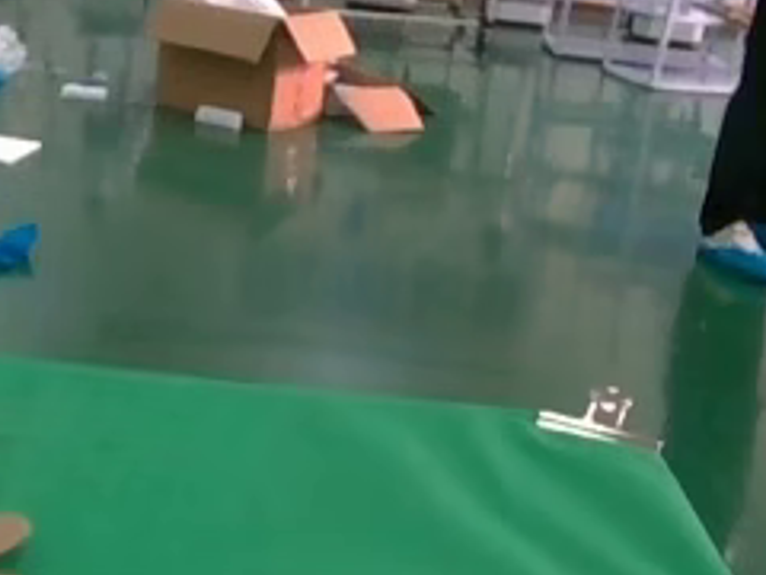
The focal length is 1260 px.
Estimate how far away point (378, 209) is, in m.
3.712
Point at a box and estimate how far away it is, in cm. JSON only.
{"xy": [240, 62], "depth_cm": 432.5}
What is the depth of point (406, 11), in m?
6.513
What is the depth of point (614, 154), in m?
4.577
